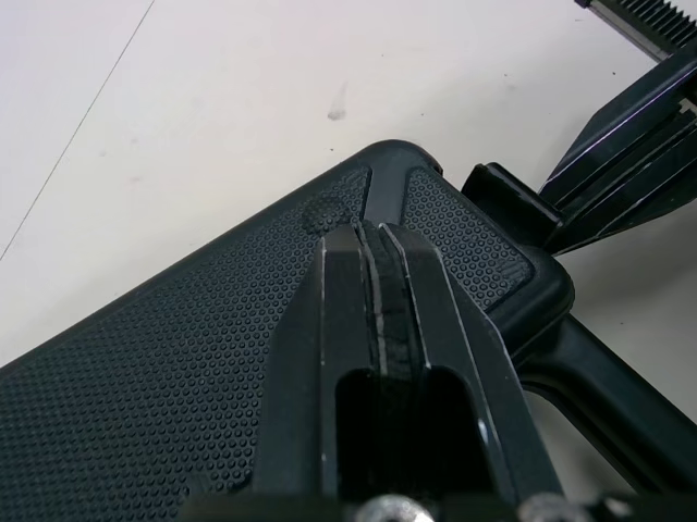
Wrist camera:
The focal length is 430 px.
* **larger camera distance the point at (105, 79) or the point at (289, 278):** The point at (105, 79).
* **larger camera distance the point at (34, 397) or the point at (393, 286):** The point at (34, 397).
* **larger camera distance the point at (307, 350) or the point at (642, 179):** The point at (642, 179).
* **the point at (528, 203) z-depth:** 12.0 cm.
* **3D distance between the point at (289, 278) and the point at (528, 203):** 7.0 cm.
